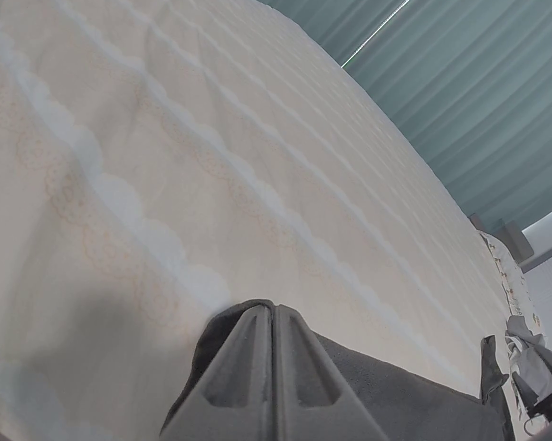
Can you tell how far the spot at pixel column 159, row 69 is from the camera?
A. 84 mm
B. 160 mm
B
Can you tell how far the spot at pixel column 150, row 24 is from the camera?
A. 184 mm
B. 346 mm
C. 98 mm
A
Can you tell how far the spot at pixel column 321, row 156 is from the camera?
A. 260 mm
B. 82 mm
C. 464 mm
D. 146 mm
A
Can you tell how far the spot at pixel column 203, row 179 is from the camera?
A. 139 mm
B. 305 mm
A
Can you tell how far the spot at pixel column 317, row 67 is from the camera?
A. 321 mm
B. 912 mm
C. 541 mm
C
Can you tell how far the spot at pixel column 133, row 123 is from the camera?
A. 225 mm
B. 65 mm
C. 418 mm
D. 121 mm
D
